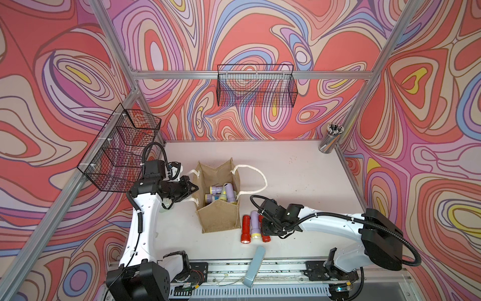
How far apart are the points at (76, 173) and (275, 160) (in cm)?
91.6
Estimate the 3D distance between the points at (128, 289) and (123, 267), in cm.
6.9
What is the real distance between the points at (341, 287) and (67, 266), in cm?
97.6
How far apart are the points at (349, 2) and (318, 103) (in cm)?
44.3
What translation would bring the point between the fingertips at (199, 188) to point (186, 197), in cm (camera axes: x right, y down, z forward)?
-3.0, 2.3, -6.8
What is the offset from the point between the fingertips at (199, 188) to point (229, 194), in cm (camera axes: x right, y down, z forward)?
12.1, 4.4, 9.1
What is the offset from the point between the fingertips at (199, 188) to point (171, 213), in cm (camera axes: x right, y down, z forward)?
-17.5, 14.9, 15.7
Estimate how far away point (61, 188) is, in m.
0.572
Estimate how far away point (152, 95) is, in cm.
100.2
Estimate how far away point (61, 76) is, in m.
0.570
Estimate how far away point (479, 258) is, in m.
0.523
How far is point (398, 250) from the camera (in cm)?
43.9
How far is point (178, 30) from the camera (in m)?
0.788
